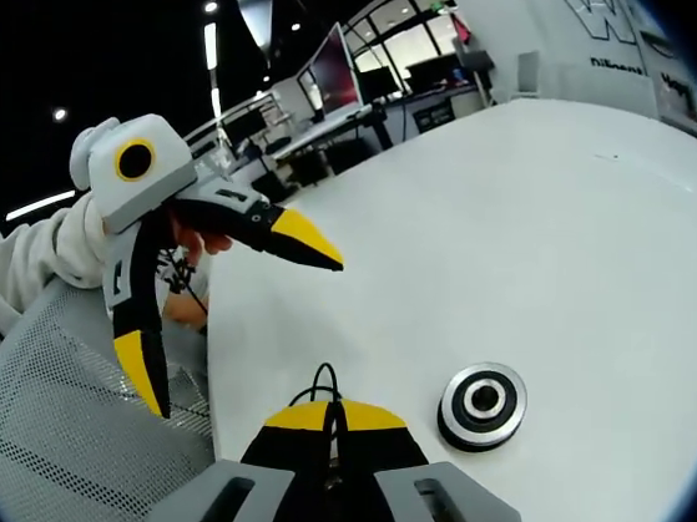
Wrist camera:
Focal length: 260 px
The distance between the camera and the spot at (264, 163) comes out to 333 cm.
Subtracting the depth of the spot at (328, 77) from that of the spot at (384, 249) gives -38 cm.
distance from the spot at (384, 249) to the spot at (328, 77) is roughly 65 cm
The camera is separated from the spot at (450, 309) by 17 cm.
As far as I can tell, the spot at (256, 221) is 16 cm from the camera.
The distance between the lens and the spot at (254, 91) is 402 cm.
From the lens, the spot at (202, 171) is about 17 cm away.
